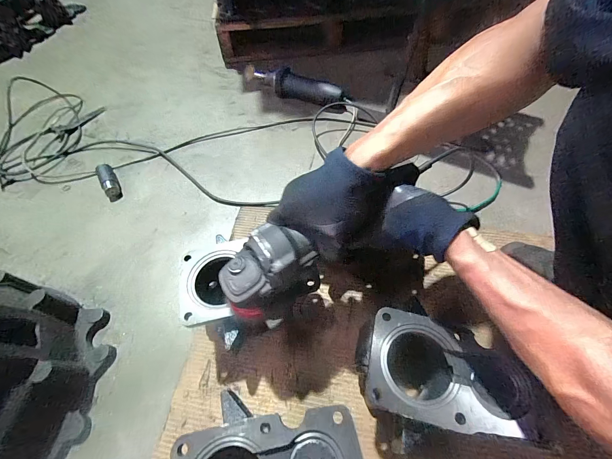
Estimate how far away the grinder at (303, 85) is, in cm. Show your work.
Edges: (247, 66), (345, 101)
Actual size: about 28.8 cm
Apparent size = sqrt((345 - 247)^2 + (101 - 66)^2) = 104 px
Focal length: about 290 px
Depth = focal length * actual size / apparent size = 290 * 28.8 / 104 = 80.3 cm
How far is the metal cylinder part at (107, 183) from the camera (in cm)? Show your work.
Edges: (102, 164), (116, 201)
Actual size: about 9.2 cm
Apparent size = sqrt((116 - 102)^2 + (201 - 164)^2) = 40 px
Depth = focal length * actual size / apparent size = 290 * 9.2 / 40 = 66.7 cm
